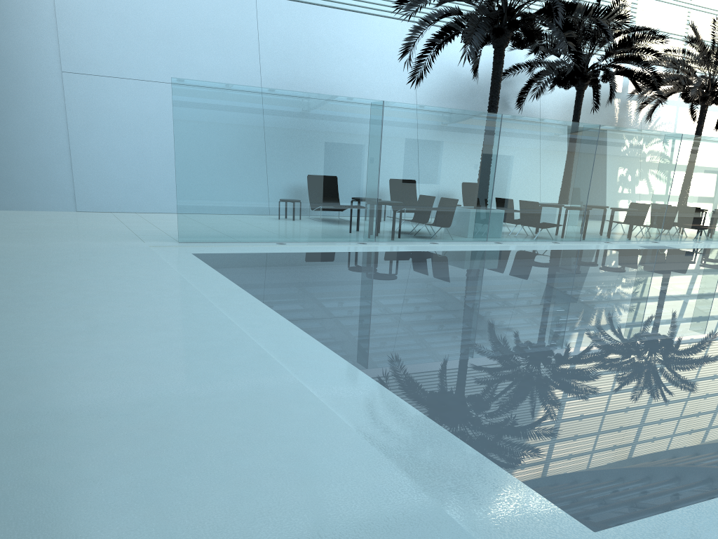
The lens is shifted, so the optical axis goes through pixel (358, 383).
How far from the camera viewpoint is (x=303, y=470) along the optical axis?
3066mm

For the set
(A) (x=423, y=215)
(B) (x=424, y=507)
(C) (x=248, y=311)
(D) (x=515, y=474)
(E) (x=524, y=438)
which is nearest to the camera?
(B) (x=424, y=507)

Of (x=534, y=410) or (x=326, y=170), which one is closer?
(x=534, y=410)

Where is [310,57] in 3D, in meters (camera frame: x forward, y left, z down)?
(17.41, 1.37, -9.28)

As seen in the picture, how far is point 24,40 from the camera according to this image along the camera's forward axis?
47.2ft

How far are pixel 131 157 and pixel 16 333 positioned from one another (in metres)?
12.2

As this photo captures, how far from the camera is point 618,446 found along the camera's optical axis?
3667 mm

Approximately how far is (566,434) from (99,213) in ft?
47.9

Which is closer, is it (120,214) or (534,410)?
(534,410)

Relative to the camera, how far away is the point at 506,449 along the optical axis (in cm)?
353

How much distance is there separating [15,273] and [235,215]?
449 centimetres

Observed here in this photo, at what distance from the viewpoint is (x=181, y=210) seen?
35.0 feet

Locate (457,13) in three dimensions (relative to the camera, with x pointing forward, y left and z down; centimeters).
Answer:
(1316, -212, -795)

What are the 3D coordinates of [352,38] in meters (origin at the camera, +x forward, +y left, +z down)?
(17.90, 0.20, -10.08)

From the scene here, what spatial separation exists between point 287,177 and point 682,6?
21482 mm

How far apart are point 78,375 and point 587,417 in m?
3.45

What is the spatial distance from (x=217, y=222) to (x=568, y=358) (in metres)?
7.62

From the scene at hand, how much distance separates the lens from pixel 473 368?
496 centimetres

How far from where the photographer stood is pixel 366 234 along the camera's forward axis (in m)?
12.4

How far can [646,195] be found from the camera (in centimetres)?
1544

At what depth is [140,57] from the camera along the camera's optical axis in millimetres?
15491

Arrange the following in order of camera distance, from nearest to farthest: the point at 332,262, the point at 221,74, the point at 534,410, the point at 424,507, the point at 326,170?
the point at 424,507
the point at 534,410
the point at 332,262
the point at 326,170
the point at 221,74

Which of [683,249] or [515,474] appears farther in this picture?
[683,249]
